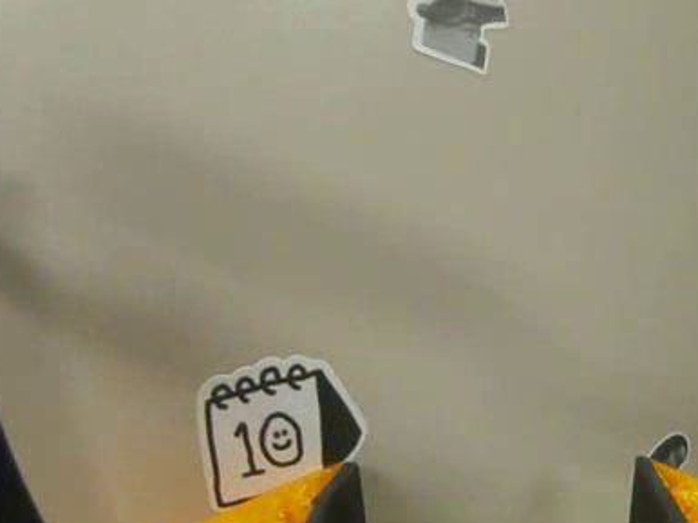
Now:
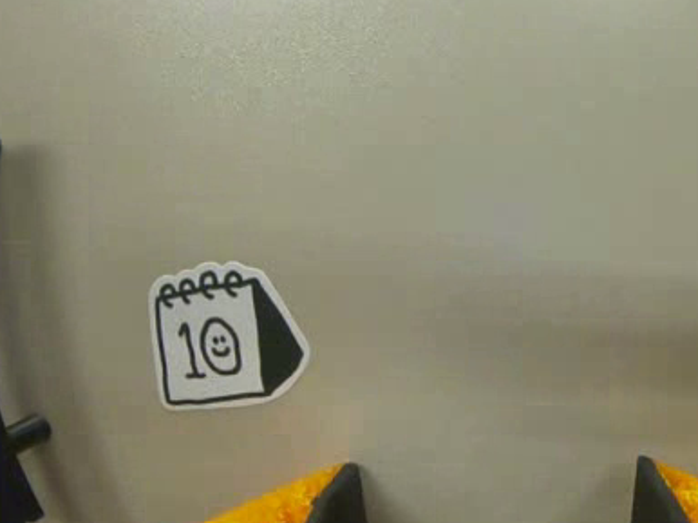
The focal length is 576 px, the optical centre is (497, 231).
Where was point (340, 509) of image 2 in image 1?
on the gripper
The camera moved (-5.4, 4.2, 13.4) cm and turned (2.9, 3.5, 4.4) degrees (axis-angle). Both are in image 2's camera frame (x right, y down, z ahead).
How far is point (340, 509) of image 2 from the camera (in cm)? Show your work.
Same point in image 1: it moves with the camera, so can't triangulate
Estimated depth: about 11.8 cm
